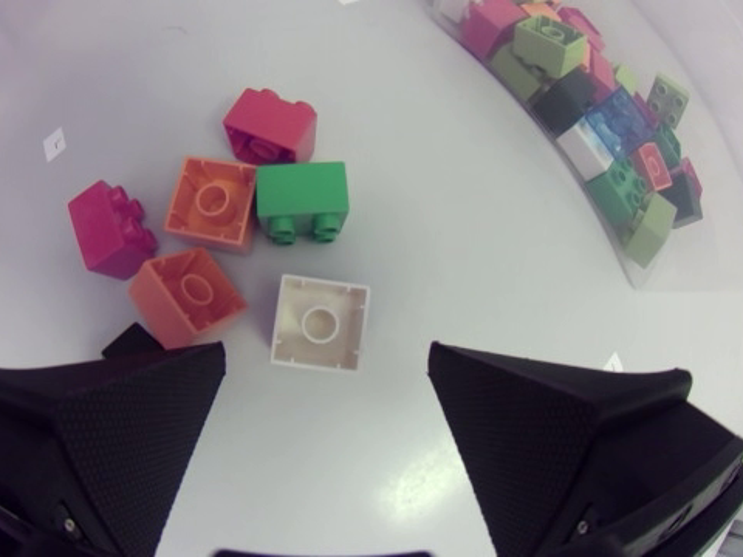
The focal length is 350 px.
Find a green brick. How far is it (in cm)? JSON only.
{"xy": [302, 191], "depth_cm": 11.9}
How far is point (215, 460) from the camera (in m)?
0.128
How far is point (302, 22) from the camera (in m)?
0.171
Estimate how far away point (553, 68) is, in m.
0.132
